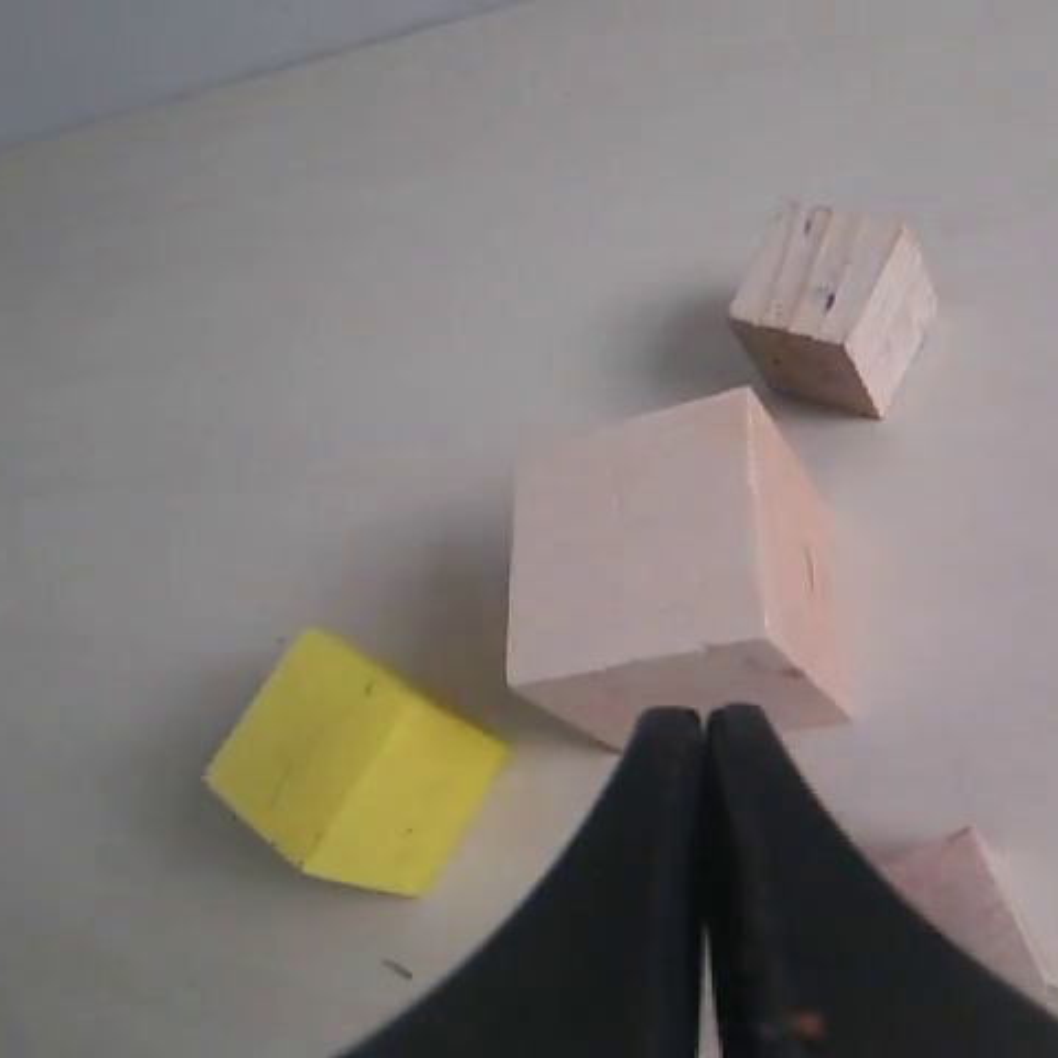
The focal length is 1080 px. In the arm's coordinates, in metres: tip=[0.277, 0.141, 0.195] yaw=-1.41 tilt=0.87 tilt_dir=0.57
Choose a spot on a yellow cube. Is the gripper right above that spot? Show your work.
Yellow cube: pixel (349, 770)
Going straight down, the gripper lands at: (984, 899)
Gap right in the image ~ -0.192 m
Gap up in the image ~ 0.039 m
Image right, in the arm's axes = (cos(yaw), sin(yaw)) = (cos(-1.41), sin(-1.41)) = (0.160, -0.987)
Image up, in the arm's axes = (-sin(yaw), cos(yaw)) = (0.987, 0.160)
Move = gap right * image right + gap up * image up = -0.192 * (0.160, -0.987) + 0.039 * (0.987, 0.160) = (0.008, 0.196) m
New position = tip + move = (0.277, 0.141) + (0.008, 0.196) = (0.285, 0.337) m
Length of the move = sqrt(0.008**2 + 0.196**2) = 0.196 m
Lined up (within 0.02 m)? 0.196 >= 0.02, so no
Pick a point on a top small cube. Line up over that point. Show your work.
Top small cube: pixel (834, 307)
Going straight down, the gripper lands at: (984, 899)
Gap right in the image ~ -0.032 m
Gap up in the image ~ 0.184 m
Image right, in the arm's axes = (cos(yaw), sin(yaw)) = (cos(-1.41), sin(-1.41)) = (0.160, -0.987)
Image up, in the arm's axes = (-sin(yaw), cos(yaw)) = (0.987, 0.160)
Move = gap right * image right + gap up * image up = -0.032 * (0.160, -0.987) + 0.184 * (0.987, 0.160) = (0.176, 0.061) m
New position = tip + move = (0.277, 0.141) + (0.176, 0.061) = (0.453, 0.202) m
Length of the move = sqrt(0.176**2 + 0.061**2) = 0.186 m
Lined up already (within 0.02 m)? 0.186 >= 0.02, so no
